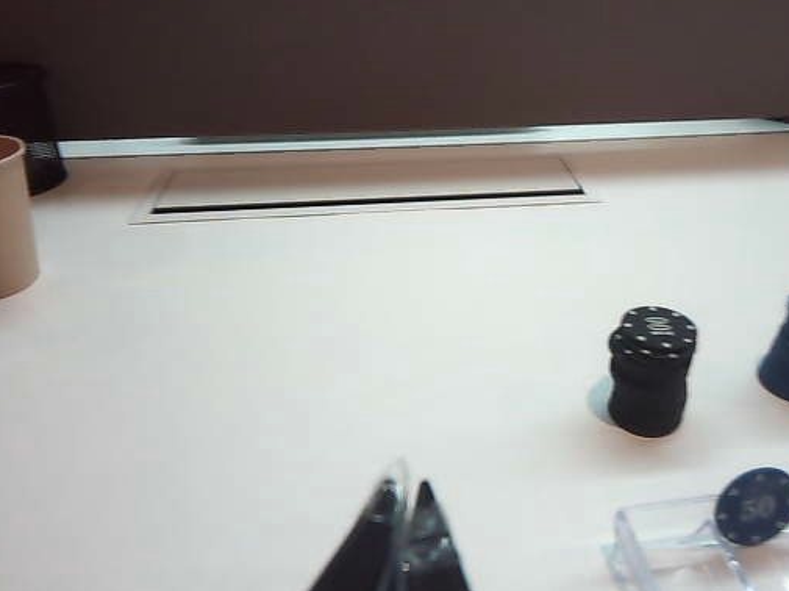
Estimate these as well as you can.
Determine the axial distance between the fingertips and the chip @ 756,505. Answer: 0.140 meters
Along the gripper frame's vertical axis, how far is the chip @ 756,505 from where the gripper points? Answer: 0.167 meters down
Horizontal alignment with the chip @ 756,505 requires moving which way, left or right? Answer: Right
